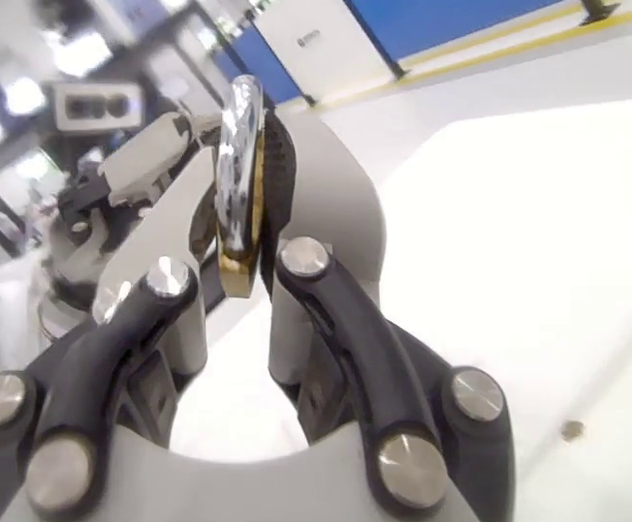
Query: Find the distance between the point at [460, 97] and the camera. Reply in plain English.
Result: Maybe 2416 mm.
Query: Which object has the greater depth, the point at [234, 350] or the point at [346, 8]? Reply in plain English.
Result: The point at [346, 8] is deeper.
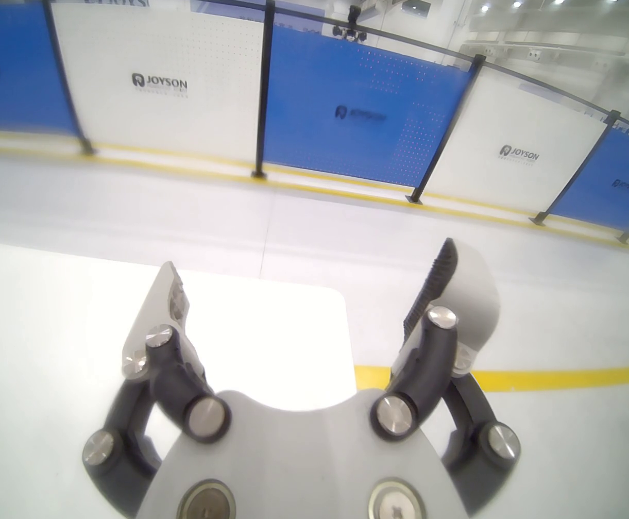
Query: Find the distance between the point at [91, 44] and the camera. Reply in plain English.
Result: Maybe 1394 mm.
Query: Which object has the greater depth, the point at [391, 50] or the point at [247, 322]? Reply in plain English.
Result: The point at [391, 50] is deeper.
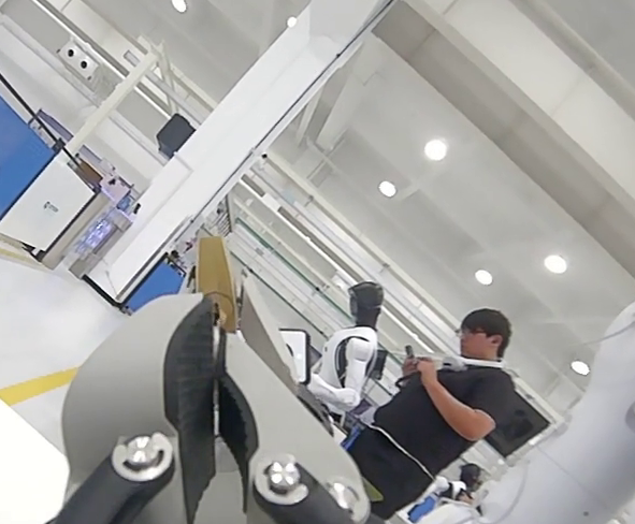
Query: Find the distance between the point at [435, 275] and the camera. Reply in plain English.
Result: Maybe 7053 mm.
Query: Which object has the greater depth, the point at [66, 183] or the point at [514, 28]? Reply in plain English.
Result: The point at [66, 183] is deeper.
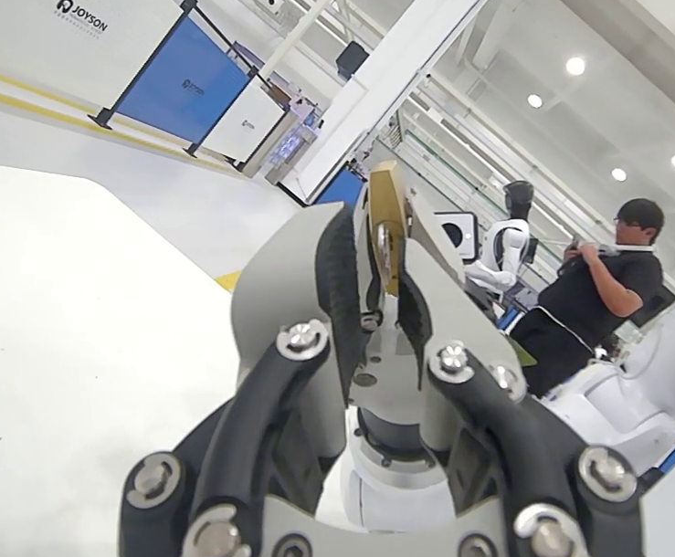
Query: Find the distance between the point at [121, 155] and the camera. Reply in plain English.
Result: Maybe 3068 mm.
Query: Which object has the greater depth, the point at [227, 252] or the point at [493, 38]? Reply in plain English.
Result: The point at [493, 38] is deeper.
